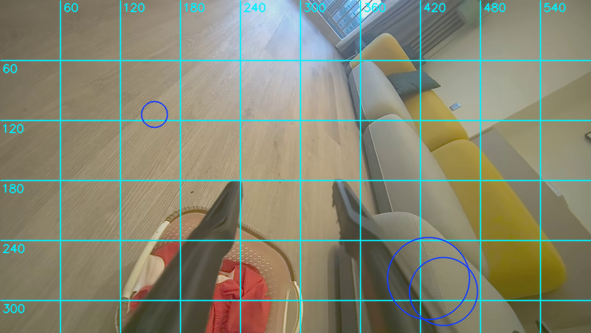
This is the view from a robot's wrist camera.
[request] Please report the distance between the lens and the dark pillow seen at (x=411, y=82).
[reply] Approx. 102.6 inches.
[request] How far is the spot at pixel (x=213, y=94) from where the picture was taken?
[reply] Approx. 34.0 inches.
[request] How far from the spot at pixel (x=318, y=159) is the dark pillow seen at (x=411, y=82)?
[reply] Approx. 82.1 inches.
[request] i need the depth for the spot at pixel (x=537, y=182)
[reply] Approx. 60.6 inches.
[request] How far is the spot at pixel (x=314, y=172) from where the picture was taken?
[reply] Approx. 42.9 inches.
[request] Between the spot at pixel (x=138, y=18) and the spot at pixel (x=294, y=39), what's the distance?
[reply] Approx. 61.9 inches.
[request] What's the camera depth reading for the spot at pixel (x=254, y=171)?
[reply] Approx. 31.6 inches.
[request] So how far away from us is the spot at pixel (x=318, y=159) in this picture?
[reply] Approx. 47.2 inches.
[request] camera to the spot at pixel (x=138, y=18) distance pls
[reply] Approx. 30.9 inches.
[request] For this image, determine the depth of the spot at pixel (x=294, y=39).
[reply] Approx. 83.2 inches.
